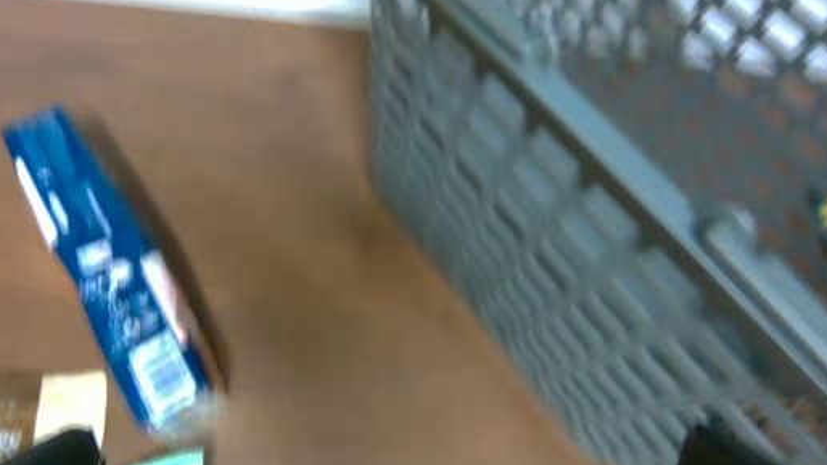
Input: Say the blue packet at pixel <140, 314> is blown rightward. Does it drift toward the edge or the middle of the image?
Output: the middle
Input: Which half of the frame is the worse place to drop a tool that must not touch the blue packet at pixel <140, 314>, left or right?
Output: left
